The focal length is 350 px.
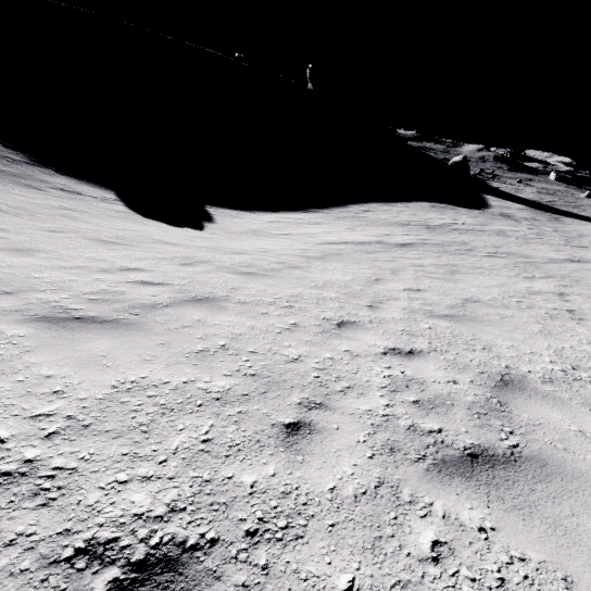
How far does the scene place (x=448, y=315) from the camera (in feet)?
21.1

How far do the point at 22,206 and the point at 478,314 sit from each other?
44.8 ft

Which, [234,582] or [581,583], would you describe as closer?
[234,582]

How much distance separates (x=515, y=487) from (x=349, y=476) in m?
1.18

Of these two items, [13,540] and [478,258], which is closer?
[13,540]

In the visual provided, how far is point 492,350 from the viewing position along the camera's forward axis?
16.4 feet

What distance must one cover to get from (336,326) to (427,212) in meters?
29.8

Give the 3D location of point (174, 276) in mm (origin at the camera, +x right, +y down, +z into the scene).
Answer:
(-2293, -349, 6515)

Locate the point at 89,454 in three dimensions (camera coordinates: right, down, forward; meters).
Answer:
(-1.25, 0.96, 2.03)

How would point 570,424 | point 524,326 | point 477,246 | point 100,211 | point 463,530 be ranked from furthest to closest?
point 477,246 → point 100,211 → point 524,326 → point 570,424 → point 463,530

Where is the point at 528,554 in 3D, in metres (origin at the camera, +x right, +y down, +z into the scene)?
(1.29, 1.43, 1.91)

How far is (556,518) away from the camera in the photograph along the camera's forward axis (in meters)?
2.18

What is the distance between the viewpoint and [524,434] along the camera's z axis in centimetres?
301

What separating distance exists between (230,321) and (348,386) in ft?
6.26

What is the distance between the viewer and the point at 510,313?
7076 millimetres

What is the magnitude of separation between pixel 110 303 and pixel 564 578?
4.87 meters

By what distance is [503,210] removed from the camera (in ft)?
147

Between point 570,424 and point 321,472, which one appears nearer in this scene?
point 321,472

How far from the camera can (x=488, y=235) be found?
22324 millimetres

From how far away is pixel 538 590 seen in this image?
1725 millimetres

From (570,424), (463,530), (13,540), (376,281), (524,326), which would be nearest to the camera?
(13,540)

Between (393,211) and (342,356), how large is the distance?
28809 millimetres

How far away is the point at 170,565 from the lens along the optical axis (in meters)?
1.53
